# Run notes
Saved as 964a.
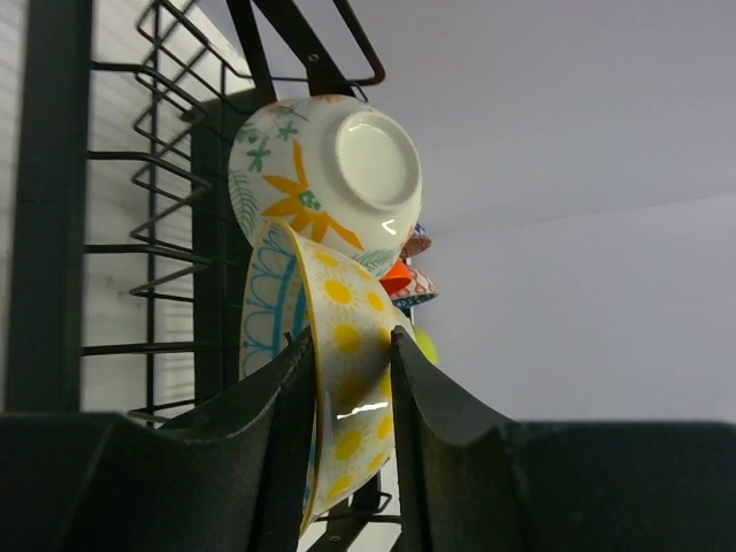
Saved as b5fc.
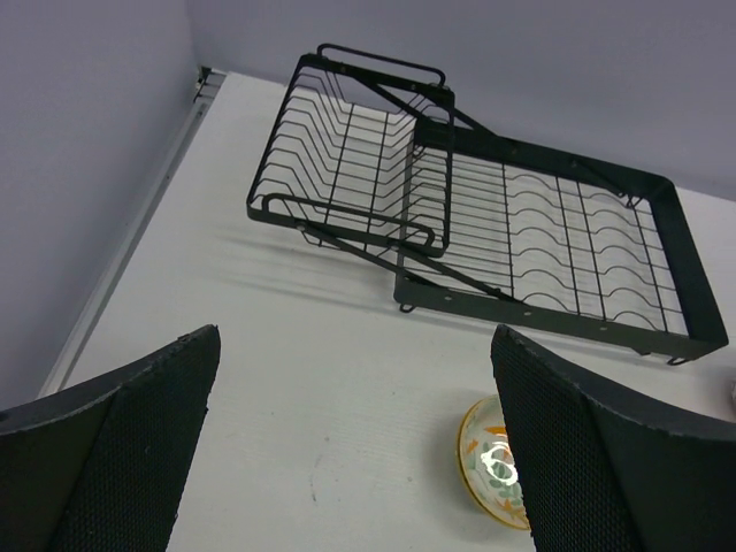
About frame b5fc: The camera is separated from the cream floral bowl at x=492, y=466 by 459 millimeters.
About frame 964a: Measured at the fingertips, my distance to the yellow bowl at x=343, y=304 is 17 millimeters.
